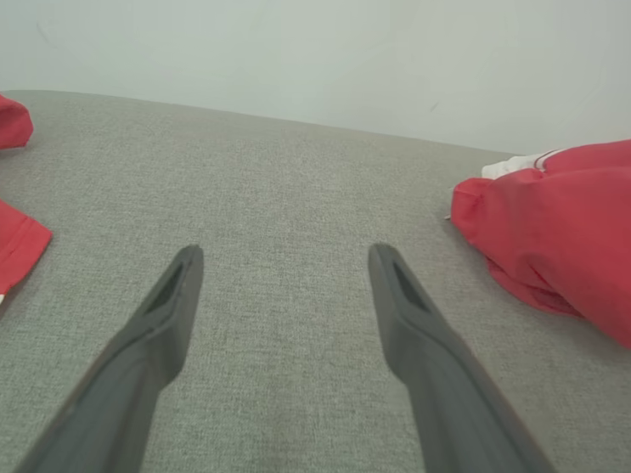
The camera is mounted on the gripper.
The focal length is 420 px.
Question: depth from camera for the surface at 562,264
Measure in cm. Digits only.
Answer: 22.7

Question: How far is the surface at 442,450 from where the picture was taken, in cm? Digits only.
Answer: 6.9

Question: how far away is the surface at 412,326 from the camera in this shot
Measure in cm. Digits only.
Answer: 8.1

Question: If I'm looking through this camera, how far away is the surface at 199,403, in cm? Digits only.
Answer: 17.6

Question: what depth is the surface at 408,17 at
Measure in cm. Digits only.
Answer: 59.2

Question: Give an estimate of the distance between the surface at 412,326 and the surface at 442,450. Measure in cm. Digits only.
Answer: 2.2

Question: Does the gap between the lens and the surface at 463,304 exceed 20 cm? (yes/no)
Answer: yes

